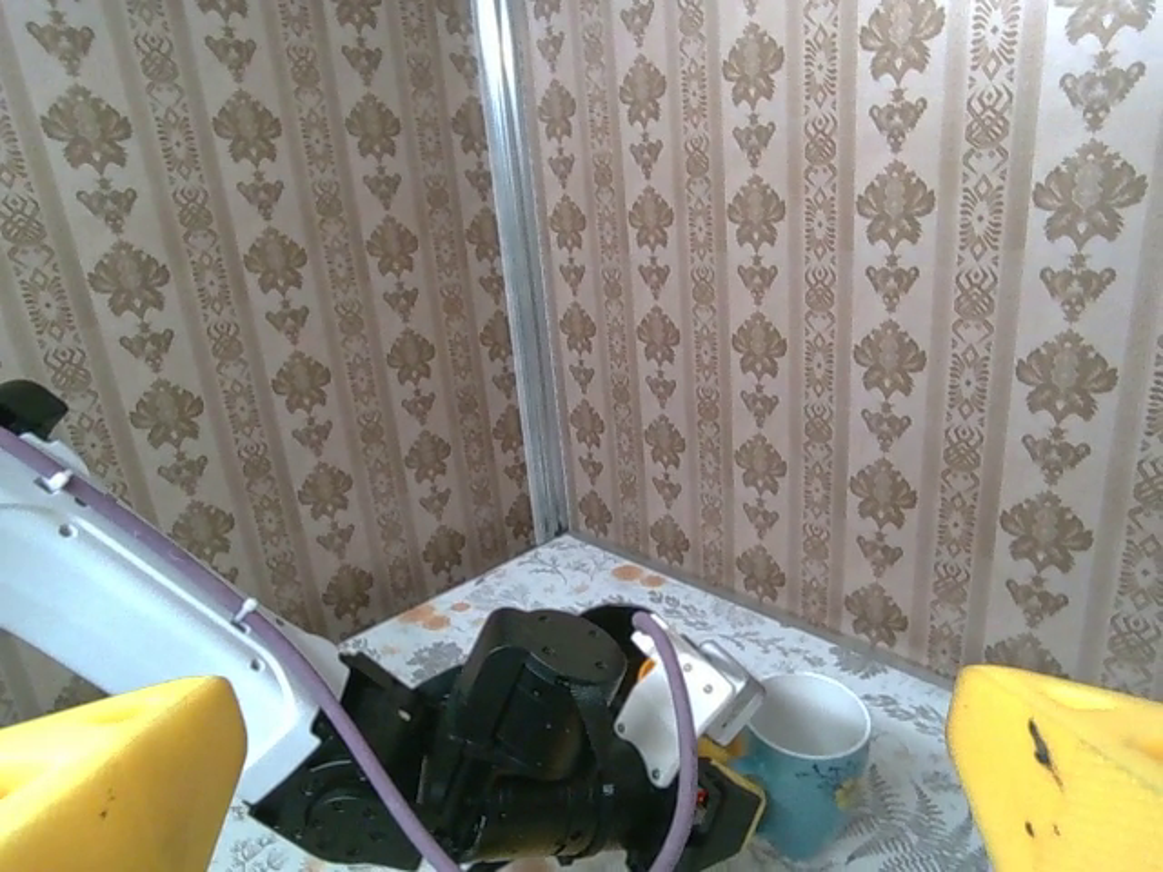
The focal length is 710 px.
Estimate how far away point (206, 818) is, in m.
0.087
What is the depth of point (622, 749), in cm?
37.9
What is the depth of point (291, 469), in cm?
81.6
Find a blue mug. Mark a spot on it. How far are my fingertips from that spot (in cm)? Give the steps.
Where the fingertips would meet: pixel (595, 705), depth ≈ 9.3 cm
Blue mug: pixel (809, 734), depth ≈ 51.1 cm
Ahead = object depth − fingertip depth = 51.1 − 9.3 = 41.8 cm
Right of the fingertips ≈ 16.0 cm
Down from the fingertips ≈ 18.1 cm
Total distance = √(ahead² + right² + down²) = √(41.8² + 16.0² + 18.1²) = 48.3 cm
